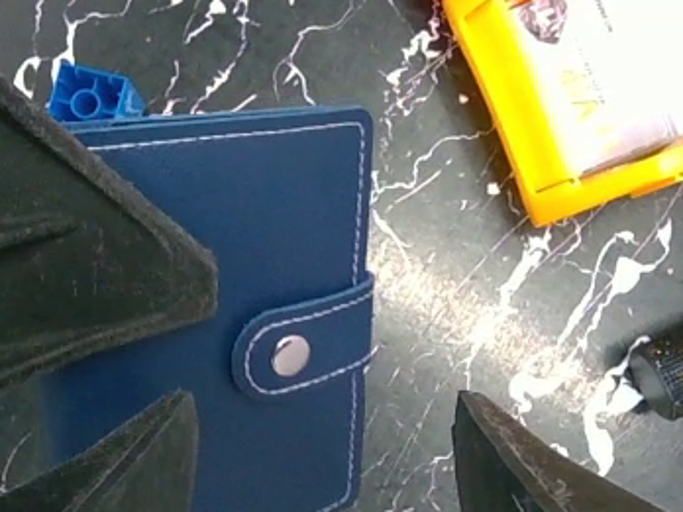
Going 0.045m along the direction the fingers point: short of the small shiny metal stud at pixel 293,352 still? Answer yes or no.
no
